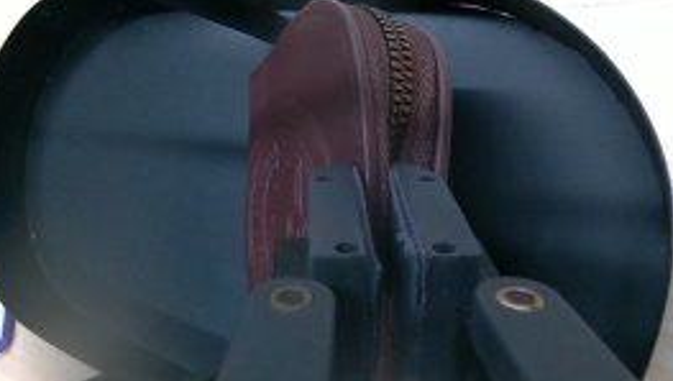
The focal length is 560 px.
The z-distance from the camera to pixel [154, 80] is ten inches.
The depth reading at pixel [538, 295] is three inches.
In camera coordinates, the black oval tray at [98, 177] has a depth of ten inches.
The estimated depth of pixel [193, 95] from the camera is nine inches.
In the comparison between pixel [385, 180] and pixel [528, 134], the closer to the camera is pixel [385, 180].
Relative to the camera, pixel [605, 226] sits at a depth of six inches.
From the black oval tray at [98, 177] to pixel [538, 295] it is nine inches.
